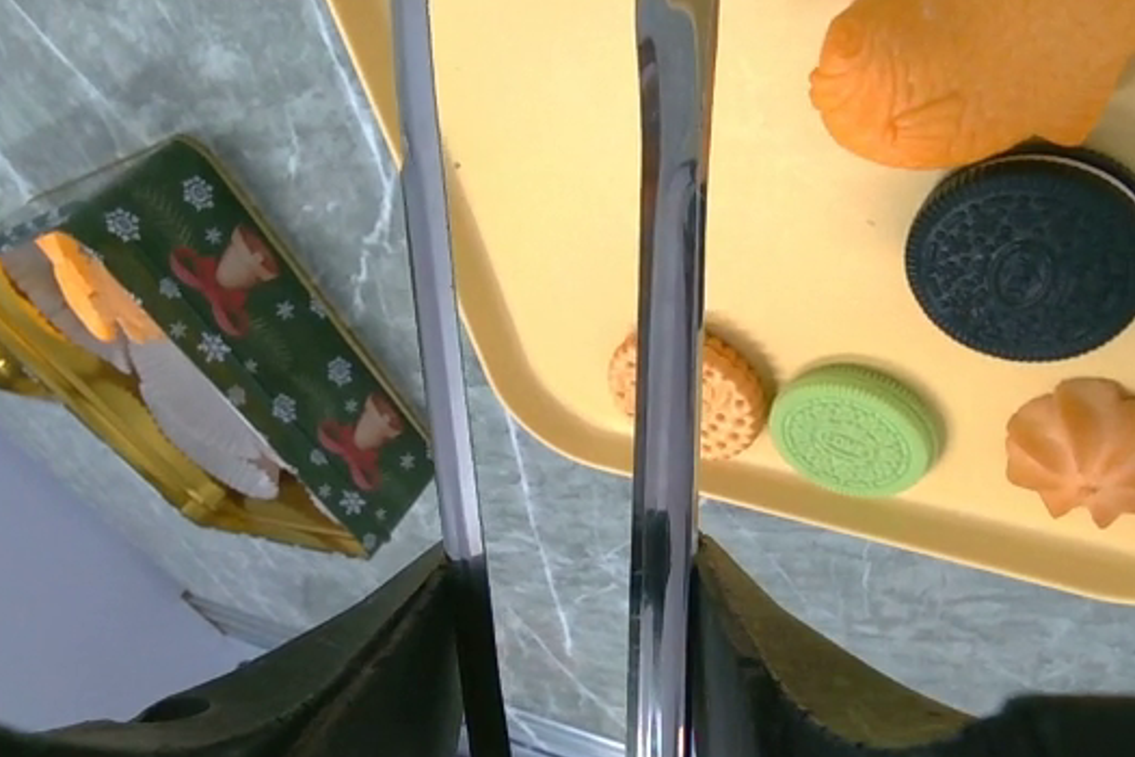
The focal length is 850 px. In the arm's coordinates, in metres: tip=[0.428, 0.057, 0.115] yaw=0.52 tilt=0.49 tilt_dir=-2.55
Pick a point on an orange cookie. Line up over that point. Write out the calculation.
Orange cookie: at (731, 388)
Spot straight below the gripper: (779, 234)
Offset right in the picture ≈ -0.003 m
Offset up in the picture ≈ -0.046 m
Picture right, in the arm's axes = (cos(yaw), sin(yaw)) = (cos(0.52), sin(0.52)) = (0.868, 0.497)
Picture up, in the arm's axes = (-sin(yaw), cos(yaw)) = (-0.497, 0.868)
Move = offset right × picture right + offset up × picture up = -0.003 × (0.868, 0.497) + (-0.046) × (-0.497, 0.868) = (0.020, -0.041) m
New position = tip + move = (0.428, 0.057) + (0.020, -0.041) = (0.448, 0.016) m
Distance to move = √(0.020² + (-0.041)²) = 0.046 m
Lined up already (within 0.02 m)? 0.046 ≥ 0.02, so no
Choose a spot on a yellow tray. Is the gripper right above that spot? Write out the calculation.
Yellow tray: at (535, 31)
Spot straight below the gripper: (779, 234)
Offset right in the picture ≈ -0.064 m
Offset up in the picture ≈ 0.035 m
Picture right, in the arm's axes = (cos(yaw), sin(yaw)) = (cos(0.52), sin(0.52)) = (0.868, 0.497)
Picture up, in the arm's axes = (-sin(yaw), cos(yaw)) = (-0.497, 0.868)
Move = offset right × picture right + offset up × picture up = -0.064 × (0.868, 0.497) + 0.035 × (-0.497, 0.868) = (-0.073, -0.001) m
New position = tip + move = (0.428, 0.057) + (-0.073, -0.001) = (0.355, 0.056) m
Distance to move = √((-0.073)² + (-0.001)²) = 0.073 m
Lined up (within 0.02 m)? 0.073 ≥ 0.02, so no
